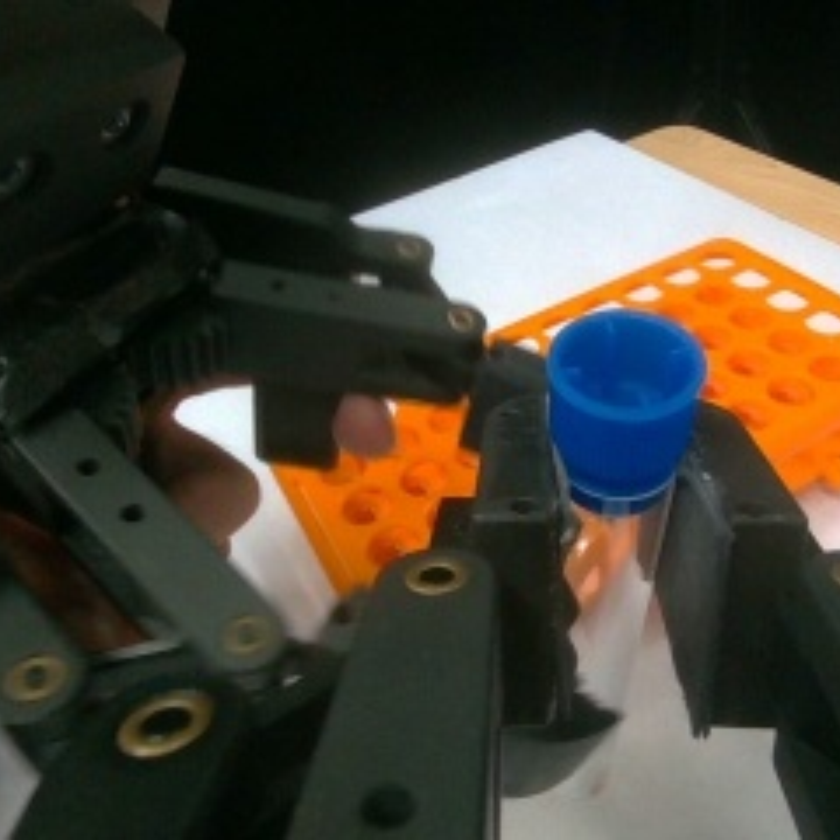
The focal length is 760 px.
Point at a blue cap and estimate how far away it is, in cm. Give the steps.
Location: (600, 351)
Endpoints: (626, 313), (626, 505)
Apparent size = 505 - 313 = 192 px
True size ≈ 2.1 cm
Depth = focal length × true size / apparent size = 760 × 2.1 / 192 = 8.3 cm
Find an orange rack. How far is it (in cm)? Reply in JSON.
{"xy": [813, 362], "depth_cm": 30.2}
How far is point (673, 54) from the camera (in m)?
1.51
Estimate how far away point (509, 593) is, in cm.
7.7
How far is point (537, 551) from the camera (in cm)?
7.6
